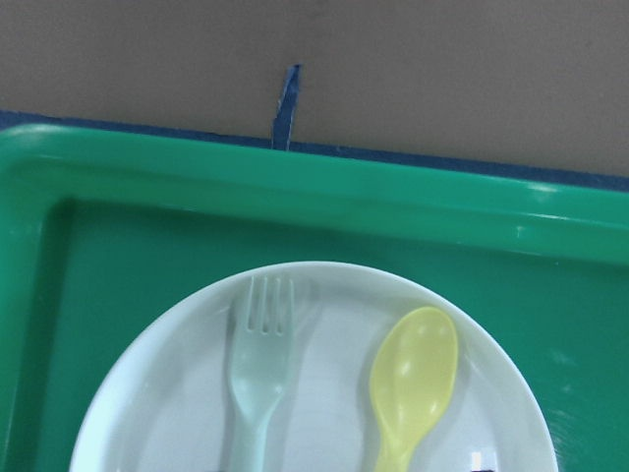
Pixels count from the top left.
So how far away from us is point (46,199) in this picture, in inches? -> 7.7 in
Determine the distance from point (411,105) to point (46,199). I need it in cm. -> 16.5 cm
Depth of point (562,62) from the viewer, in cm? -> 20.8 cm
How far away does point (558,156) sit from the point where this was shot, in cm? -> 20.5 cm
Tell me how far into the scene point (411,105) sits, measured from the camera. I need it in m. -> 0.207 m
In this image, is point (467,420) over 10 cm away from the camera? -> yes
